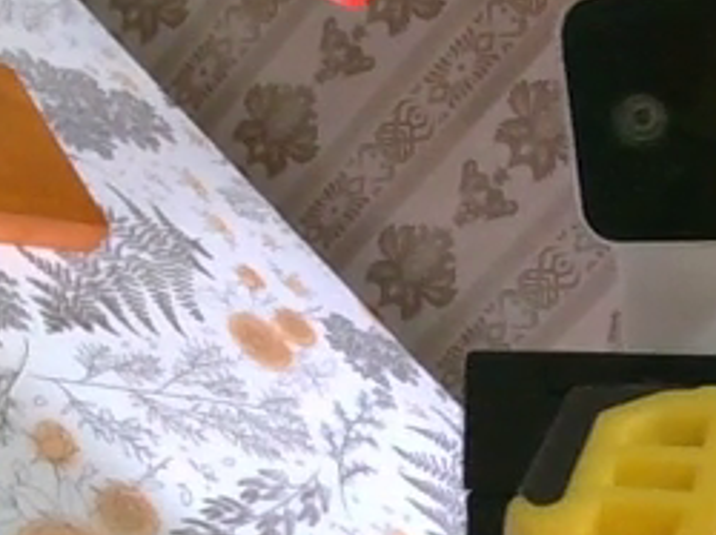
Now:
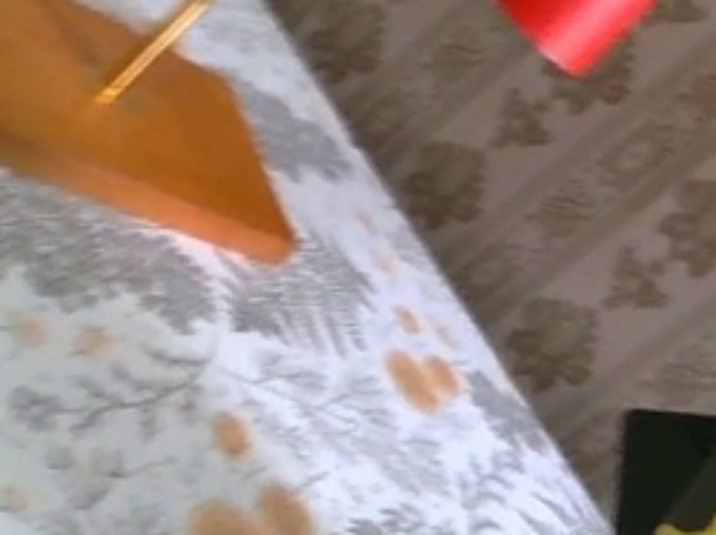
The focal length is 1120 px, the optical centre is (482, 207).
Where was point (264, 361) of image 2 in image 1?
[88, 357]
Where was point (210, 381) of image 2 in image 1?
[25, 392]
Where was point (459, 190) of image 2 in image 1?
[294, 130]
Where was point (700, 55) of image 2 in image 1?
out of view
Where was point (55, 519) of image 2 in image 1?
out of view
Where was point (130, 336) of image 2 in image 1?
out of view
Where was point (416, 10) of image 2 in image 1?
out of view
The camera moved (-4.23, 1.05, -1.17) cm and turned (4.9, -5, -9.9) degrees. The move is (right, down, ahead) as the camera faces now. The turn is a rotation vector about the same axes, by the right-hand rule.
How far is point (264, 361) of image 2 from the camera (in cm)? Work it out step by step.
Match in image 1: (88, 357)
Lens distortion: small
With the camera's turn undone = (88, 357) rotated by (-4.9, 5, 9.9) degrees = (163, 389)
Parallax in x = 163 - 264 = -101 px
Pixels from centre = 163 - 482 = -319 px
Depth = (focal length * move right - pixels from centre * move ahead) / parallax = (1120 * (-4.23) - (-319) * (-1.17)) / (-101) = (-4737.6 - 373.23) / (-101) = -5110.83 / (-101) = 50.6 cm
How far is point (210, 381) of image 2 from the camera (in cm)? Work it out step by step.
Match in image 1: (25, 392)
Lens distortion: small
With the camera's turn undone = (25, 392) rotated by (-4.9, 5, 9.9) degrees = (97, 412)
Parallax in x = 97 - 210 = -113 px
Pixels from centre = 97 - 482 = -385 px
Depth = (focal length * move right - pixels from centre * move ahead) / parallax = (1120 * (-4.23) - (-385) * (-1.17)) / (-113) = (-4737.6 - 450.45) / (-113) = -5188.05 / (-113) = 45.9 cm
